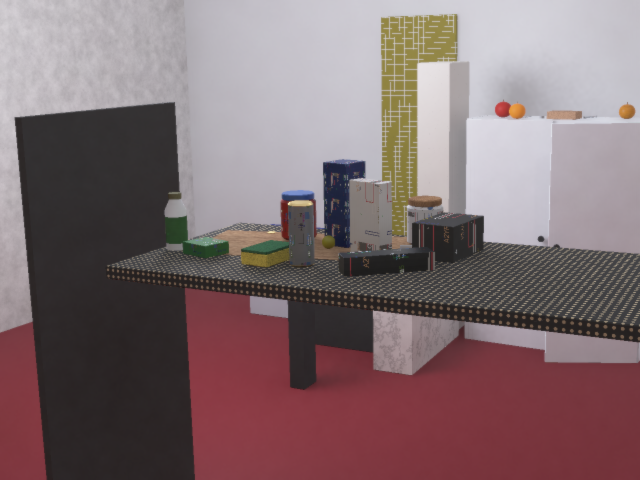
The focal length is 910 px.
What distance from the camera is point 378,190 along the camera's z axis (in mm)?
1914

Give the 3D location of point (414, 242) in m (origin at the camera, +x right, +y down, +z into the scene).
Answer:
(0.201, 0.005, 1.945)

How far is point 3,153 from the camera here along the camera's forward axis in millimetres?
4276

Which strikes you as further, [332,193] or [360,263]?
[332,193]

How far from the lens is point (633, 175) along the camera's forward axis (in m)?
3.582

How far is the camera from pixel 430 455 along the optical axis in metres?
2.937

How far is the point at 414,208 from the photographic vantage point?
6.735 feet

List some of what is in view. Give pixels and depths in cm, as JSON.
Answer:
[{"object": "box", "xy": [205, 247], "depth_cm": 198.8}]

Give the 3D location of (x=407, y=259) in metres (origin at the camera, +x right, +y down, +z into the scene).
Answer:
(0.175, 0.039, 1.832)

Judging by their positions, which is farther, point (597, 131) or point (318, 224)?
point (318, 224)

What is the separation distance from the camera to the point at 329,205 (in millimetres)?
2078

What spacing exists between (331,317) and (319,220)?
122.2cm

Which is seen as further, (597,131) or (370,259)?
(597,131)

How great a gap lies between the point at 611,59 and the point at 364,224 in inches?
104.93

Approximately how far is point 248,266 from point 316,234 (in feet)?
1.016

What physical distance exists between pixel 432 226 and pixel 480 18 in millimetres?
2806

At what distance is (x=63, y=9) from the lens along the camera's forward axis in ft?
14.837

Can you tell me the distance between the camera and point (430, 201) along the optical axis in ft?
6.698
